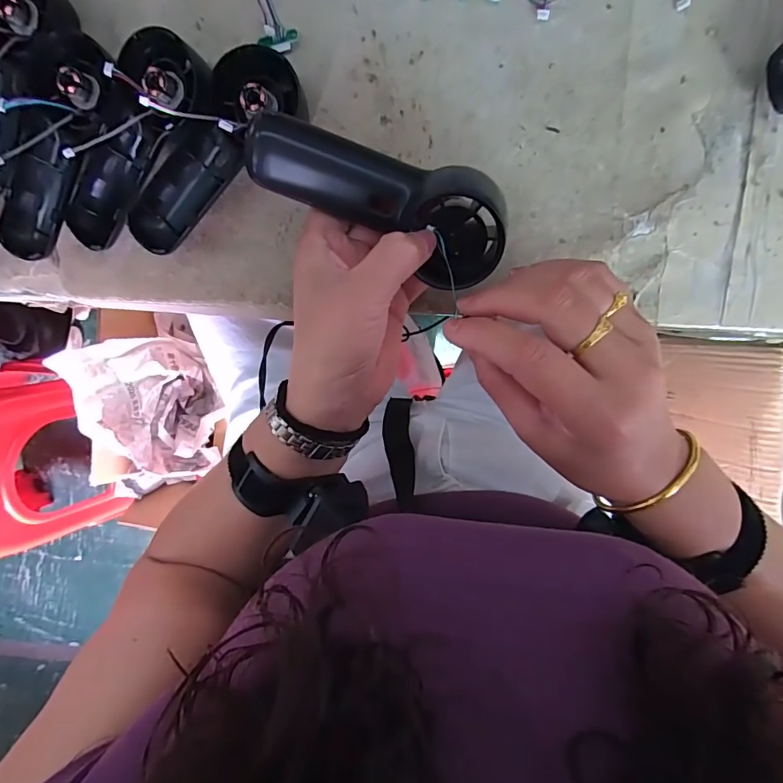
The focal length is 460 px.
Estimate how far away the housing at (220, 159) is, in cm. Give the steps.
Edges: (289, 61), (129, 227)
Actual span ≈ 15.9 cm
Span in the image = √((289 - 129)² + (227 - 61)²) = 231 px
Distance from the camera = focal length × actual span / span in the image = 460 × 15.9 / 231 = 31.7 cm
